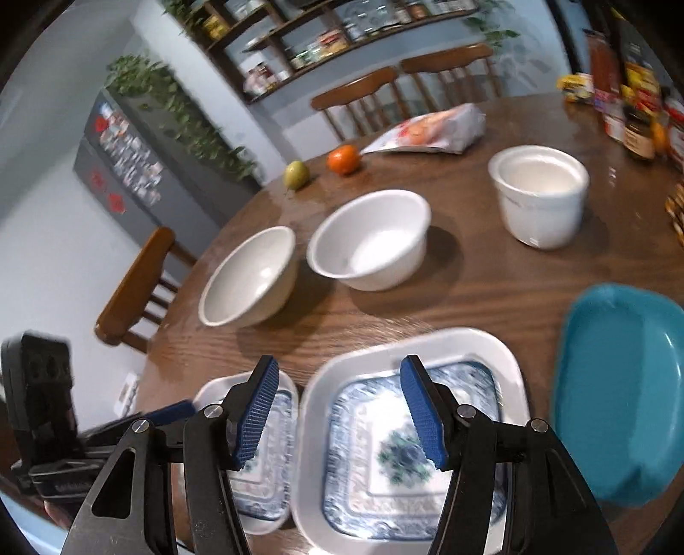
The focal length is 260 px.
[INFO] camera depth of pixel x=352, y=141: 57.6 centimeters
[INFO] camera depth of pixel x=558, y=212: 12.9 centimeters
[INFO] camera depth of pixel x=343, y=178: 44.1 centimeters
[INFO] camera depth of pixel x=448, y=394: 8.2 centimeters
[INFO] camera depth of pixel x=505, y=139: 28.6 centimeters
